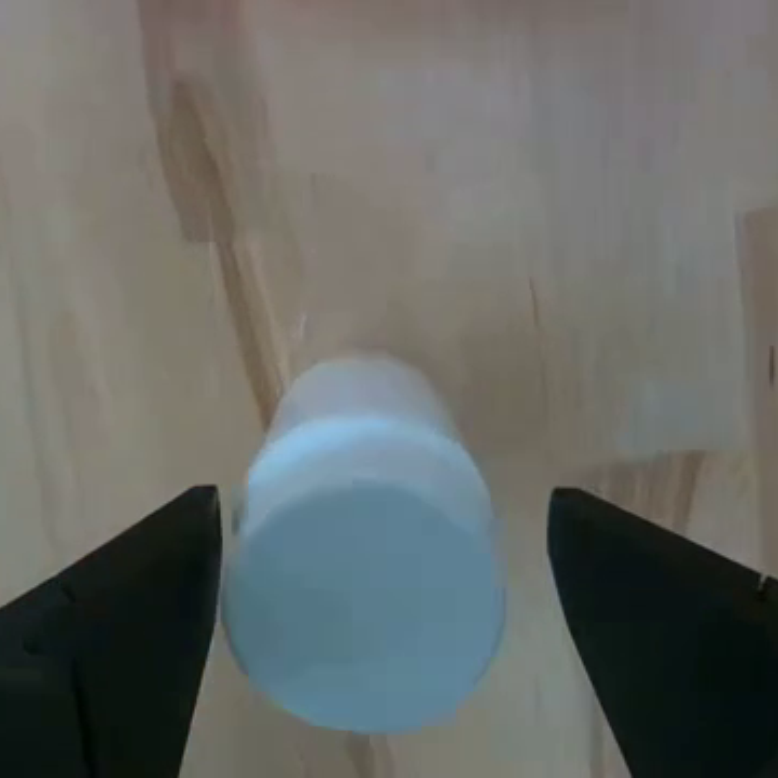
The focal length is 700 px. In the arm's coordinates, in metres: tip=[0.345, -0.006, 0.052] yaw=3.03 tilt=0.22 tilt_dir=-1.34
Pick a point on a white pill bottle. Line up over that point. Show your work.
White pill bottle: pixel (361, 550)
Spot straight below the gripper: (388, 518)
Error right in the picture ≈ -0.003 m
Error up in the picture ≈ 0.004 m
Picture right, in the arm's axes = (cos(yaw), sin(yaw)) = (cos(3.03), sin(3.03)) = (-0.994, 0.111)
Picture up, in the arm's axes = (-sin(yaw), cos(yaw)) = (-0.111, -0.994)
Move = error right * picture right + error up * picture up = -0.003 * (-0.994, 0.111) + 0.004 * (-0.111, -0.994) = (0.003, -0.004) m
Target = tip + move = (0.345, -0.006) + (0.003, -0.004) = (0.348, -0.010) m
Length of the move = sqrt(0.003^2 + (-0.004)^2) = 0.005 m
Lined up to begin with (within 0.02 m)? 0.005 < 0.02, so yes
